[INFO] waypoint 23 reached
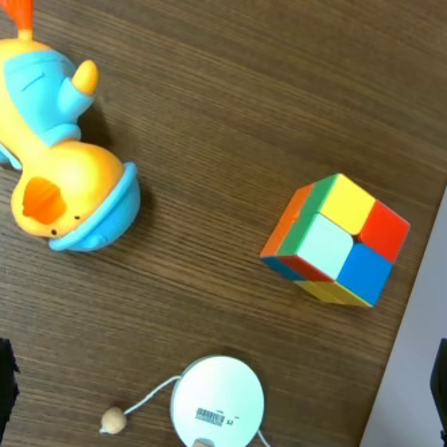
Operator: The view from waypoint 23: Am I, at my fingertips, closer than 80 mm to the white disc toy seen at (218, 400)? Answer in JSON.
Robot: {"answer": false}
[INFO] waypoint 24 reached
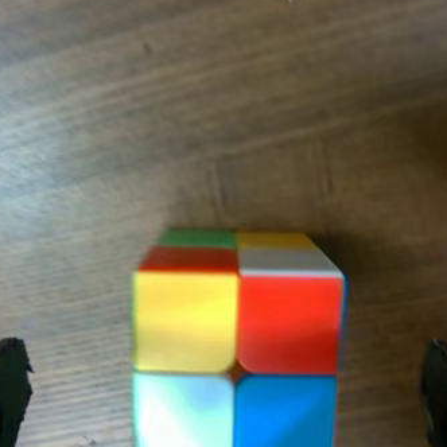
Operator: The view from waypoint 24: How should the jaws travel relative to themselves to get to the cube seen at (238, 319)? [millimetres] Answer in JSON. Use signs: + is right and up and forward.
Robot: {"right_mm": 4, "up_mm": 2, "forward_mm": 11}
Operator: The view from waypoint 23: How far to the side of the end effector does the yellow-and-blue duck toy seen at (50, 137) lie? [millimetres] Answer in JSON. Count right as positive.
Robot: {"right_mm": -76}
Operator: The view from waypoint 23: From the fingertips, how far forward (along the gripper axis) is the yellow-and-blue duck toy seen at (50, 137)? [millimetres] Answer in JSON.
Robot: {"answer_mm": 113}
